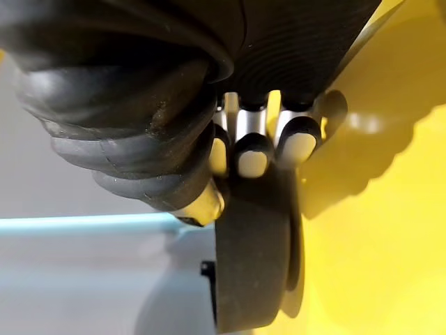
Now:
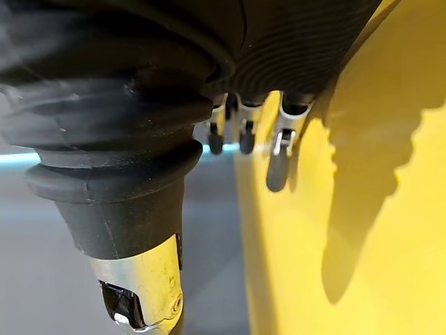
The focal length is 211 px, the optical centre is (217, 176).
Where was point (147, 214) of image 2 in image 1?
on the gripper
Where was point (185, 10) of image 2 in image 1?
on the gripper
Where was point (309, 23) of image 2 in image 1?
on the gripper
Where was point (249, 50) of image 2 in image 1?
on the gripper
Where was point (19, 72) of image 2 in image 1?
on the gripper
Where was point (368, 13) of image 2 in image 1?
on the gripper
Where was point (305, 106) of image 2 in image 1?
on the gripper
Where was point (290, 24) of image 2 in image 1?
on the gripper
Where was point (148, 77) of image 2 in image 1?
on the gripper
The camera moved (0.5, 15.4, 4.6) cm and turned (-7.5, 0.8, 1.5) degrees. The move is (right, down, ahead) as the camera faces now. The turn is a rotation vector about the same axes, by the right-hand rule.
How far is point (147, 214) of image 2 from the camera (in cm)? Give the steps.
In image 1: it moves with the camera, so can't triangulate
Depth by eye ≈ 6.5 cm
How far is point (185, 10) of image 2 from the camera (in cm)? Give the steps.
In image 1: it moves with the camera, so can't triangulate
Depth by eye ≈ 4.0 cm
